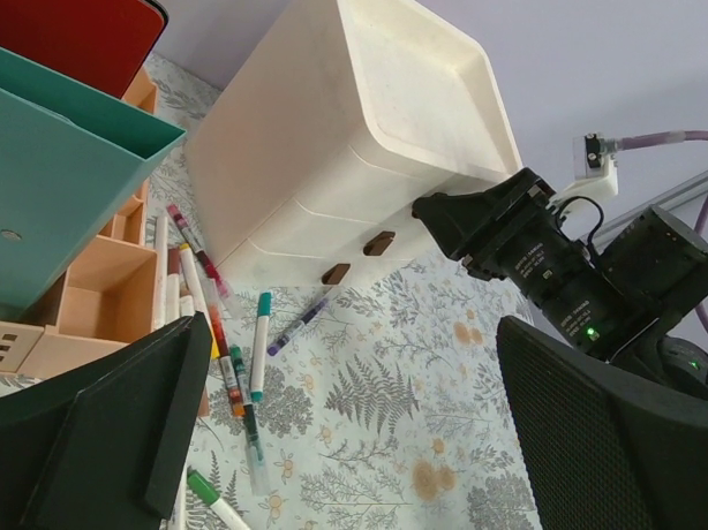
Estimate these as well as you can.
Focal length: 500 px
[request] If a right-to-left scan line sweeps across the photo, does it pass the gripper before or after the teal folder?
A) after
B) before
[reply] B
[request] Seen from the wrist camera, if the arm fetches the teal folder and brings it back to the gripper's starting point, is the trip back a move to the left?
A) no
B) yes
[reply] A
